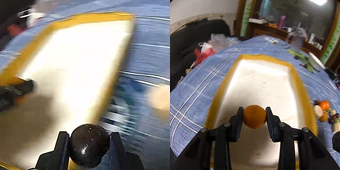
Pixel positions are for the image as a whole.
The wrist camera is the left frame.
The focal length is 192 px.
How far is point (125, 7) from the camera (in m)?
0.403
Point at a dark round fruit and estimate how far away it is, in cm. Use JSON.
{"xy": [90, 146], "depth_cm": 11.1}
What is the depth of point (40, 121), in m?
0.262
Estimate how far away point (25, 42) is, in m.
0.429
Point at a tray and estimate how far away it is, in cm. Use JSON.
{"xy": [78, 56], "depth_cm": 34.2}
